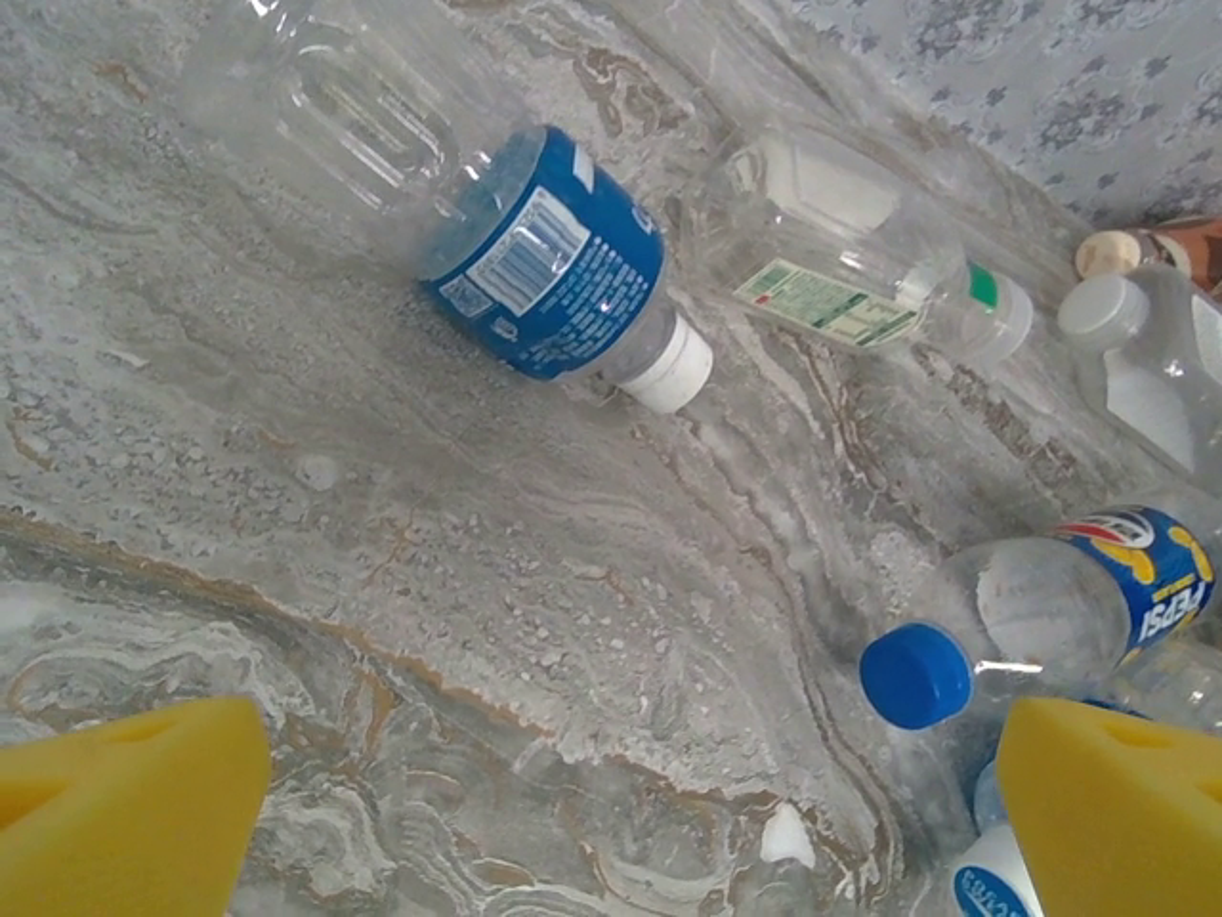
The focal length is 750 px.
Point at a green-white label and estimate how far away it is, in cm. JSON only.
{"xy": [854, 316], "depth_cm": 29.1}
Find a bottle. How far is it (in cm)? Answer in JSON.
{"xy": [804, 234], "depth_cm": 25.5}
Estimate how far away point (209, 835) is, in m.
0.083
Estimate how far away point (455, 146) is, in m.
0.178
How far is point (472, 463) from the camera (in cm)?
22.4
